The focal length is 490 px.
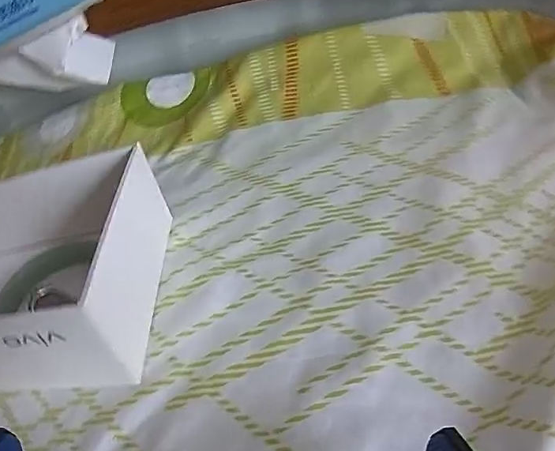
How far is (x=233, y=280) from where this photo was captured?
19.6 cm

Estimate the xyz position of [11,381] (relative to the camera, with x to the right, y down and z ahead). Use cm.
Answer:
(-10.7, 6.1, 16.7)

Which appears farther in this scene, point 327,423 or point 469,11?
point 469,11

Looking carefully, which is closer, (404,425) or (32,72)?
(404,425)

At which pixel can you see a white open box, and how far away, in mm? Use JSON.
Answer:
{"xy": [37, 327], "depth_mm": 143}

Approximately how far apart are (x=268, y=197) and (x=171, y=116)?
0.382 ft

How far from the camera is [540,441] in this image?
4.51 inches

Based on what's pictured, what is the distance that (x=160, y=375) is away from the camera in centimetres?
16.8

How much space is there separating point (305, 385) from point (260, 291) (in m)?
0.047

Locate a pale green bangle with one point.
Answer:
(39, 273)

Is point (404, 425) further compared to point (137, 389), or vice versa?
point (137, 389)

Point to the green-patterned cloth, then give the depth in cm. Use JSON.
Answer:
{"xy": [345, 335], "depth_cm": 16.6}

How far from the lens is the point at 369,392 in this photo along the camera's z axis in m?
0.147

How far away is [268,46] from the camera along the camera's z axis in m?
0.309

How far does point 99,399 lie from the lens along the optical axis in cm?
16.2

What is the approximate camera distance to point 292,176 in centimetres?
24.4

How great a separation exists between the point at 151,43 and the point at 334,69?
0.135m

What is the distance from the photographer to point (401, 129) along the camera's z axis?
25.7 cm

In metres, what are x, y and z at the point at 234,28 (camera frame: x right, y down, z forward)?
(-0.028, -0.142, 0.329)

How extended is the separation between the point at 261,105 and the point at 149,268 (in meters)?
0.138
